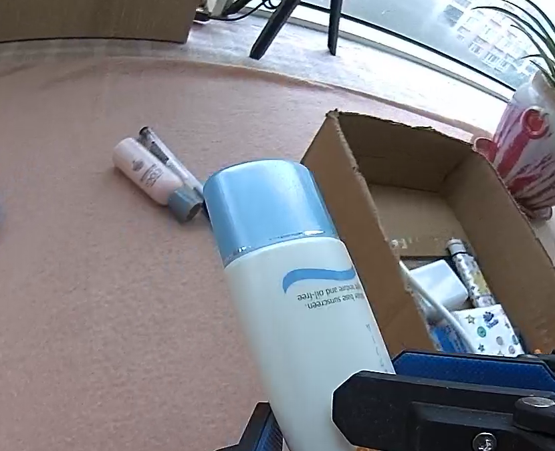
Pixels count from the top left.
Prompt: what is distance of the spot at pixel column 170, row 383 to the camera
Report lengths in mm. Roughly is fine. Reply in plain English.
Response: The depth is 189 mm.

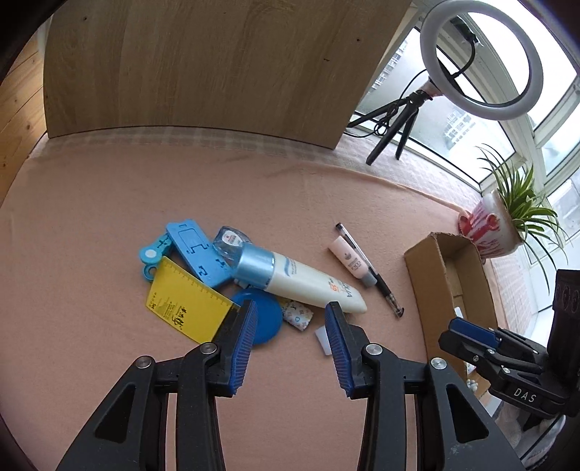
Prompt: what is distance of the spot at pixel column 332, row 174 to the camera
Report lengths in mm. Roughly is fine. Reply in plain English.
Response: The depth is 333 mm.

